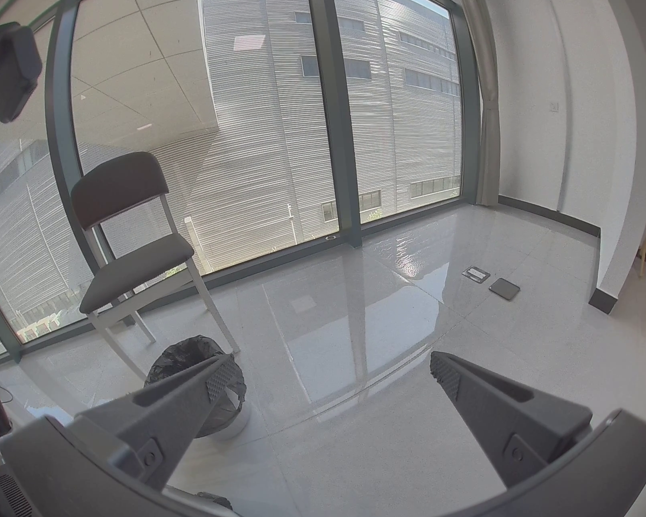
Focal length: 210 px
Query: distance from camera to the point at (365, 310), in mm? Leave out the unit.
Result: 846
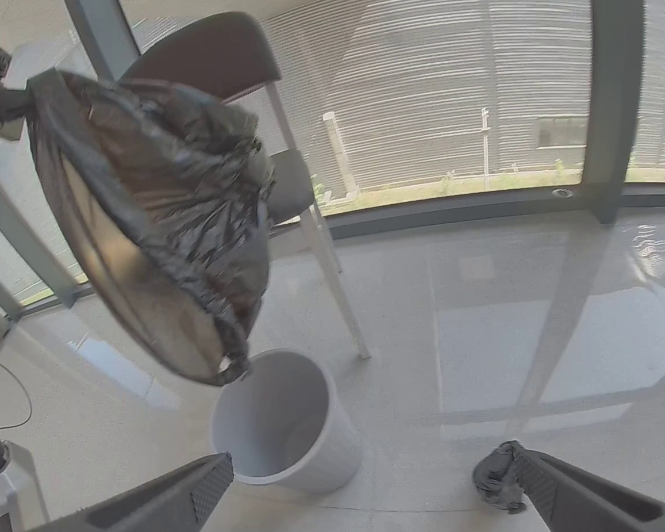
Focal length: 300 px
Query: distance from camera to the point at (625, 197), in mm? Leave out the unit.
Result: 756
